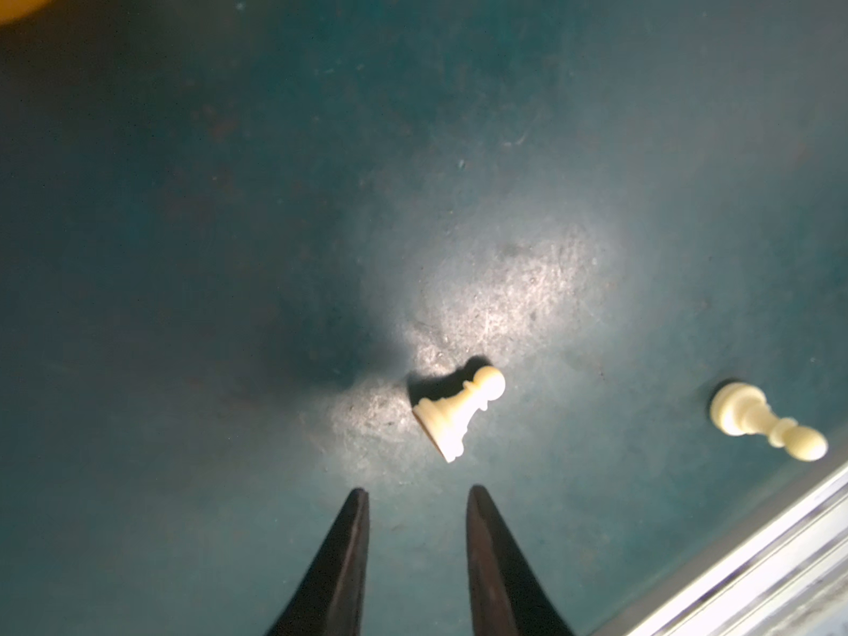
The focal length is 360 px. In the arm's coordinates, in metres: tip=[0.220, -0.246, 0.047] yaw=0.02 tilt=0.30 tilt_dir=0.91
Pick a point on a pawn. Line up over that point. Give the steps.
Pawn: at (461, 412)
Going straight down, the gripper lands at: (398, 436)
Offset right in the picture ≈ 0.021 m
Offset up in the picture ≈ 0.012 m
Picture right, in the arm's axes = (cos(yaw), sin(yaw)) = (cos(0.02), sin(0.02)) = (1.000, 0.020)
Picture up, in the arm's axes = (-sin(yaw), cos(yaw)) = (-0.020, 1.000)
Move = offset right · picture right + offset up · picture up = 0.021 · (1.000, 0.020) + 0.012 · (-0.020, 1.000) = (0.021, 0.012) m
Goal = tip + move = (0.220, -0.246) + (0.021, 0.012) = (0.241, -0.234) m
Length of the move = √(0.021² + 0.012²) = 0.024 m
Lined up before the move (within 0.02 m)? 0.024 ≥ 0.02, so no
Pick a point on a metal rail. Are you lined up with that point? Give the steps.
Metal rail: at (796, 528)
Going straight down, the gripper lands at: (398, 436)
Offset right in the picture ≈ 0.202 m
Offset up in the picture ≈ -0.072 m
Picture right, in the arm's axes = (cos(yaw), sin(yaw)) = (cos(0.02), sin(0.02)) = (1.000, 0.020)
Picture up, in the arm's axes = (-sin(yaw), cos(yaw)) = (-0.020, 1.000)
Move = offset right · picture right + offset up · picture up = 0.202 · (1.000, 0.020) + (-0.072) · (-0.020, 1.000) = (0.203, -0.068) m
Goal = tip + move = (0.220, -0.246) + (0.203, -0.068) = (0.423, -0.314) m
Length of the move = √(0.203² + (-0.068)²) = 0.214 m
Lined up (within 0.02 m)? 0.214 ≥ 0.02, so no
